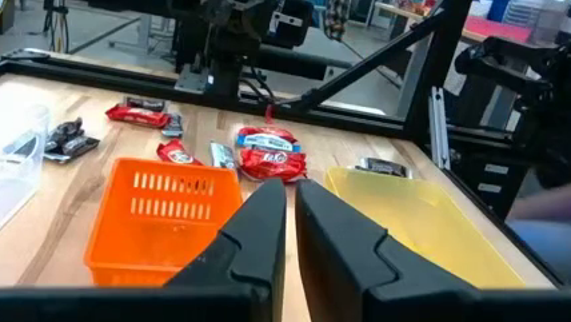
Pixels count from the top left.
If the image were cropped to keep only x >= width / 2, would the yellow bin at (403, 203) be cut out? no
One statement says the yellow bin at (403, 203) is right of the image centre; another says it is left. Which should be rejected, the second or the first? the second
